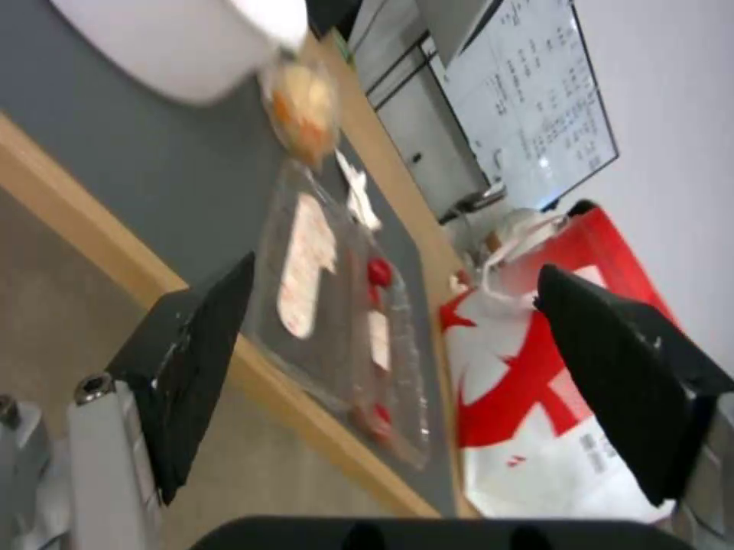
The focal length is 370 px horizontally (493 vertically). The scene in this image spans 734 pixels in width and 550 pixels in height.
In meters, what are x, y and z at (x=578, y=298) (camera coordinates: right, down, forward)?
(0.059, 0.005, 0.102)

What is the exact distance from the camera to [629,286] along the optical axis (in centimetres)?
41.6

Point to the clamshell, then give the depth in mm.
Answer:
[347,320], 383 mm

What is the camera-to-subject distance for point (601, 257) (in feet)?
1.425

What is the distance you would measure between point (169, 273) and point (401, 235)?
18.58 inches

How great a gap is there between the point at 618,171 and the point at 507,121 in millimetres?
983

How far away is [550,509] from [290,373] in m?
0.379

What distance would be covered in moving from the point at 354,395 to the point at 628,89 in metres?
3.340

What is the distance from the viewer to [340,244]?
42.8 cm

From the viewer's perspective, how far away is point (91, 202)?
208 mm

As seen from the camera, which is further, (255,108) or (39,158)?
(255,108)

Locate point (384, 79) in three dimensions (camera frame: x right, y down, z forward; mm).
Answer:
(135, -1153, 2880)

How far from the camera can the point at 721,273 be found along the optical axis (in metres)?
3.348

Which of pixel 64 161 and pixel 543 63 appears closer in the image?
pixel 64 161

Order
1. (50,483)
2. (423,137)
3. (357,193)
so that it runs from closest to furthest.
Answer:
1. (50,483)
2. (357,193)
3. (423,137)

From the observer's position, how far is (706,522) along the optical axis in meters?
0.069

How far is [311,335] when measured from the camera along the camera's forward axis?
325 mm

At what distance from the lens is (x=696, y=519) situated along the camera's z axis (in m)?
0.071
